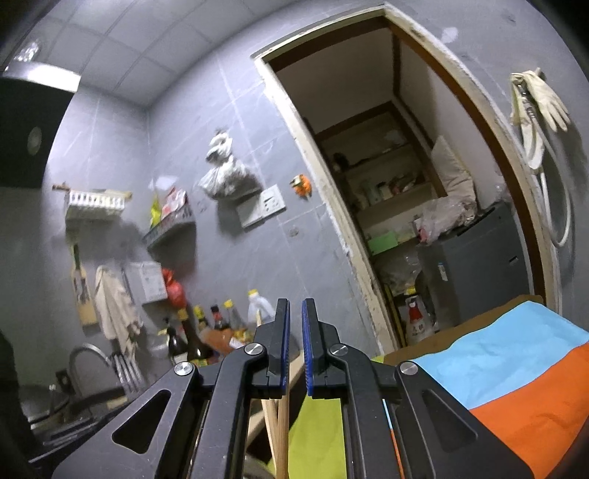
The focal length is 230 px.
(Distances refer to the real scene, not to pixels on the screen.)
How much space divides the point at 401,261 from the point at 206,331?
1.608 meters

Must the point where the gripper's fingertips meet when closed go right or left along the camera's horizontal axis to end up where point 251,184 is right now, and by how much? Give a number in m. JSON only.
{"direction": "left", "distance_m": 0.139}

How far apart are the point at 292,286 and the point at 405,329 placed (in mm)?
1290

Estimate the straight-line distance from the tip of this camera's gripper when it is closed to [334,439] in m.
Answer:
0.262

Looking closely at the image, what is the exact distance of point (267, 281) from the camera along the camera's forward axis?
2.487 ft

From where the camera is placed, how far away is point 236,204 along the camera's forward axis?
0.791m

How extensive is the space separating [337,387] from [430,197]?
81.03 inches

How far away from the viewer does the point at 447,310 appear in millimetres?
1021

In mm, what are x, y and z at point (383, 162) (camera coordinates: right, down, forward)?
(817, -751, 1816)

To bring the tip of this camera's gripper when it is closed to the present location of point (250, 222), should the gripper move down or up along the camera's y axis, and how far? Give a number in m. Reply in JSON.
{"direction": "up", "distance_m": 0.117}

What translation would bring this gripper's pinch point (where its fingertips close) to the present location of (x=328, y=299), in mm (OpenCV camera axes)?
(113, 129, 558)

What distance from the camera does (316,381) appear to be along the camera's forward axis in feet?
0.217

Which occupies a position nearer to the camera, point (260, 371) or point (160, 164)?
point (260, 371)

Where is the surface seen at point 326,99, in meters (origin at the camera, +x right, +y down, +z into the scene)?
(0.313, -1.332, 1.729)

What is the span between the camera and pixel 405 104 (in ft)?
4.910

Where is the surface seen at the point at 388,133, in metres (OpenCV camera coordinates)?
(0.878, -1.021, 1.748)

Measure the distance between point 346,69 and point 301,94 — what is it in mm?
451

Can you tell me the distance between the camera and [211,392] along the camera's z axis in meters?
0.062

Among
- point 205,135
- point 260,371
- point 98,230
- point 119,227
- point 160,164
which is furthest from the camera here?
point 160,164

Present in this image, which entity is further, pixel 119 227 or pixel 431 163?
pixel 431 163

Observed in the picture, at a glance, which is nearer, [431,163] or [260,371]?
[260,371]

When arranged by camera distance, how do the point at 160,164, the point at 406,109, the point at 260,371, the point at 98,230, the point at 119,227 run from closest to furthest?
the point at 260,371 → the point at 98,230 → the point at 119,227 → the point at 160,164 → the point at 406,109

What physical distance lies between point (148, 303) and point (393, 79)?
2253 mm

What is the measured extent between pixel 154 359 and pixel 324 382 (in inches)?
35.12

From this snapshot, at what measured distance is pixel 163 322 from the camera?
78.5cm

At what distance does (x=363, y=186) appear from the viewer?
1.875 metres

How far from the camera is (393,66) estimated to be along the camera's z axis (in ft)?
3.879
